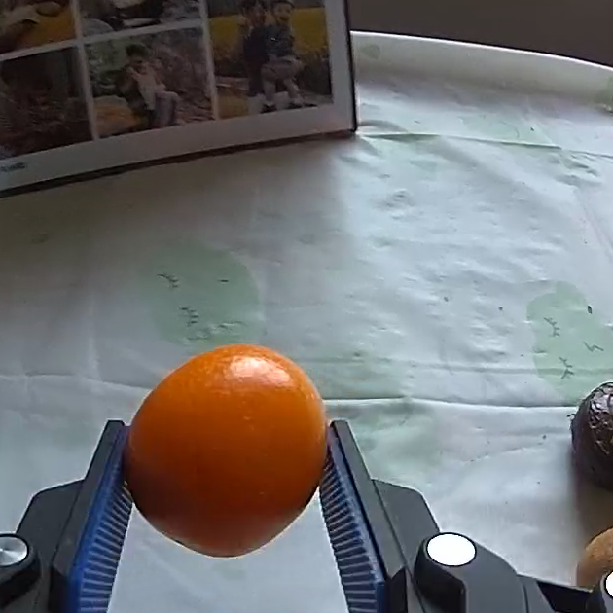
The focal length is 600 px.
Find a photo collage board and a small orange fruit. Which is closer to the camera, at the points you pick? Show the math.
Photo collage board: pixel (10, 57), depth ≈ 27.8 cm
Small orange fruit: pixel (226, 444), depth ≈ 9.9 cm
Comparison: 9.9 < 27.8
Closer: small orange fruit
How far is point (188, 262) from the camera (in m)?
0.257
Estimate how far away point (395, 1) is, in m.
0.615
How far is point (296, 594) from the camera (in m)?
0.151
